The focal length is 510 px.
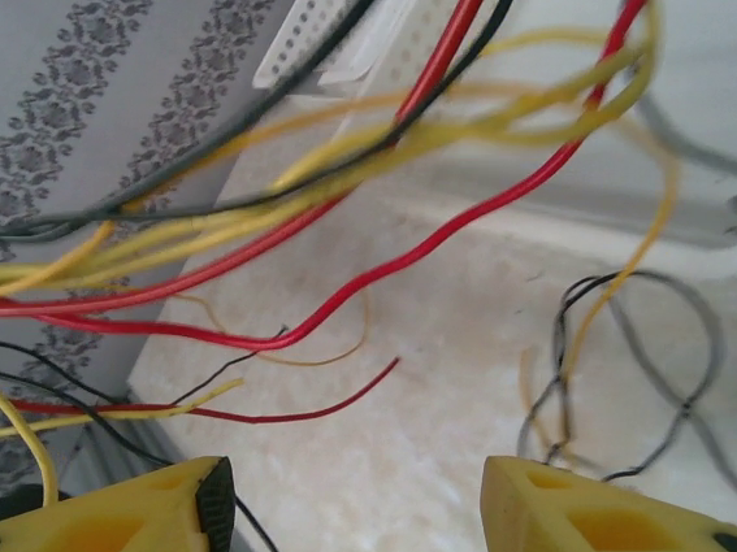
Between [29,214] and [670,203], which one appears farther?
[29,214]

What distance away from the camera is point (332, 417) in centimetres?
35.2

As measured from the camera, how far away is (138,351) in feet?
2.300

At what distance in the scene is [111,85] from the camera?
0.633 metres

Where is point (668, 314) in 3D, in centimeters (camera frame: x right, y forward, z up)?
(13.4, 23.0, -1.7)

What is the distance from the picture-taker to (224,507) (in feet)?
0.289

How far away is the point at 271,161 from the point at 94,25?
0.277 metres

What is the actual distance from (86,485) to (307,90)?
52.8 centimetres

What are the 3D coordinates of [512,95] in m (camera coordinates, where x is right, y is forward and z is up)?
(0.099, 0.354, 0.123)

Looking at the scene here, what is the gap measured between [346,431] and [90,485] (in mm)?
431

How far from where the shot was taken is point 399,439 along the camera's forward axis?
0.304m

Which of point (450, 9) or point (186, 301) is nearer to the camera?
point (450, 9)

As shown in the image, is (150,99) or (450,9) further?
(150,99)

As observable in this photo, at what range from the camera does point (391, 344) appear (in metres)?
0.341

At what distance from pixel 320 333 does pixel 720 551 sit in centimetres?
35.1

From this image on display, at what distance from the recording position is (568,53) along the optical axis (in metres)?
0.334

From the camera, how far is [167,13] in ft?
2.165

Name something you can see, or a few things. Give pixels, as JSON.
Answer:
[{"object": "cables", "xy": [328, 166]}]
